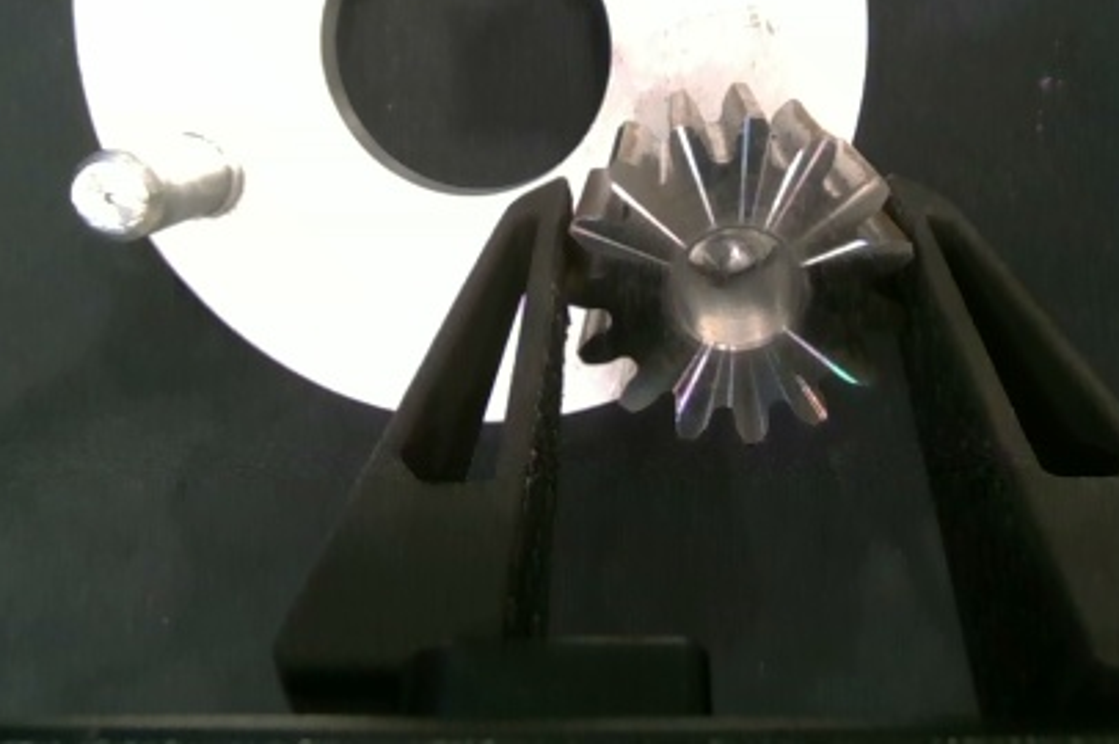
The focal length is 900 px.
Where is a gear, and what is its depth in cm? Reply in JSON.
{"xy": [729, 221], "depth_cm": 10.2}
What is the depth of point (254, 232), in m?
0.163
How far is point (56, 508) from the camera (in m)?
0.188
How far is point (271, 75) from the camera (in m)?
0.156
